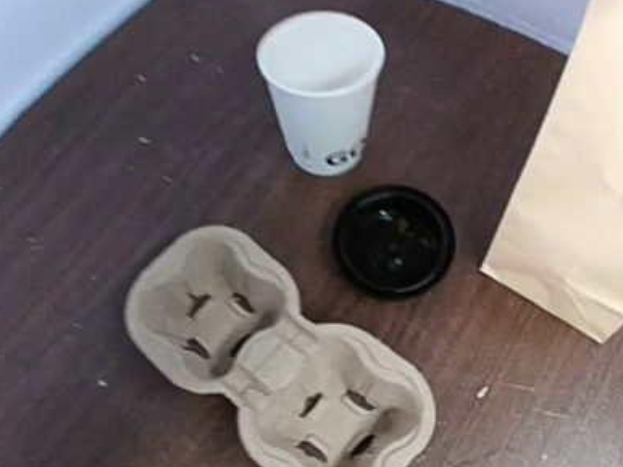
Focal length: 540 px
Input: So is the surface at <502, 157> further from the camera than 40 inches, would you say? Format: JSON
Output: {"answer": false}
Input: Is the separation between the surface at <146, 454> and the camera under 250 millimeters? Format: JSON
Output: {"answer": false}
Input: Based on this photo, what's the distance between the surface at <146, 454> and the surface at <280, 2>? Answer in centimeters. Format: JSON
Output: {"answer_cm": 47.6}
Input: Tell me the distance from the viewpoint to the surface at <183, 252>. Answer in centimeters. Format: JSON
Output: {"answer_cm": 36.9}
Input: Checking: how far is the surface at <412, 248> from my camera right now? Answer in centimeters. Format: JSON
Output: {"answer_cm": 40.2}
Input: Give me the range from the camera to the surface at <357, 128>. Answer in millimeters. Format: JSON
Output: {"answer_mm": 401}
